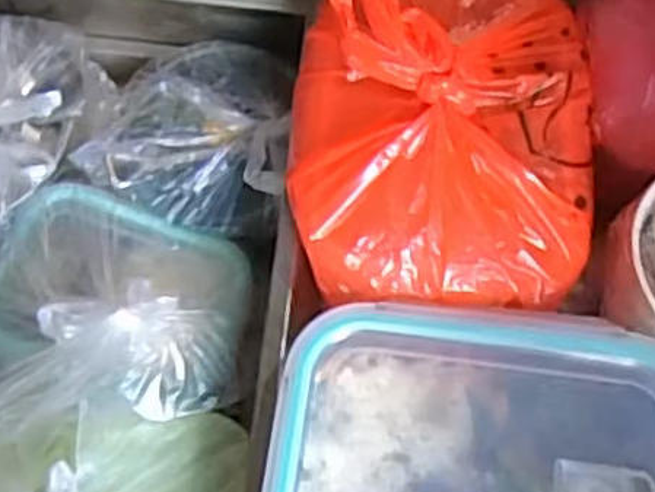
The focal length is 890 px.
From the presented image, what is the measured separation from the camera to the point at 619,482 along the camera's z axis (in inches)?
15.81

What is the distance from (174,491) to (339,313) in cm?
15.2

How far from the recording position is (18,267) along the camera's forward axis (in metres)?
0.551

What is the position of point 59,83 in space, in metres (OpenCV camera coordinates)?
(-0.178, -0.107, 0.572)

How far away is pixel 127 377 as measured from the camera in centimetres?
50.8

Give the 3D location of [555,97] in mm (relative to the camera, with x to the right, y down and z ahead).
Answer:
(123, -81, 480)

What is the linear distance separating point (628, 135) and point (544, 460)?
172mm

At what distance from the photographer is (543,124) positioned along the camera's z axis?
478 millimetres

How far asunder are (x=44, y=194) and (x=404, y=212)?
27.0 cm

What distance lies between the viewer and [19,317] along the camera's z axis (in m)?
0.543

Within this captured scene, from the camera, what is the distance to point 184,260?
576 millimetres

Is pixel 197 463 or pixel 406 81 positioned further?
pixel 197 463

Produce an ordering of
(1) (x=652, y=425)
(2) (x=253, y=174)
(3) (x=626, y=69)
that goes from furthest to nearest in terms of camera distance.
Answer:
(2) (x=253, y=174)
(3) (x=626, y=69)
(1) (x=652, y=425)

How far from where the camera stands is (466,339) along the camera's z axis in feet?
1.424

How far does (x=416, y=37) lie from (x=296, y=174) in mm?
95

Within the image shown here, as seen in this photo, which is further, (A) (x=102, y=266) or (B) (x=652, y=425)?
(A) (x=102, y=266)

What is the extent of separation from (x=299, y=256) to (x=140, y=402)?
0.126m

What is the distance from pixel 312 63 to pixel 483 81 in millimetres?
96

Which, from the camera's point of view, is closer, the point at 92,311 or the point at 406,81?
the point at 406,81

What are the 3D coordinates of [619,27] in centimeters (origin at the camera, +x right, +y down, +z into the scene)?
(16.1, -12.2, 49.1)

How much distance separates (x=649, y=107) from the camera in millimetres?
466

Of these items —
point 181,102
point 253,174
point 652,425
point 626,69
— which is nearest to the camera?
point 652,425

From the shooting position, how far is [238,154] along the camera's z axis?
22.76 inches
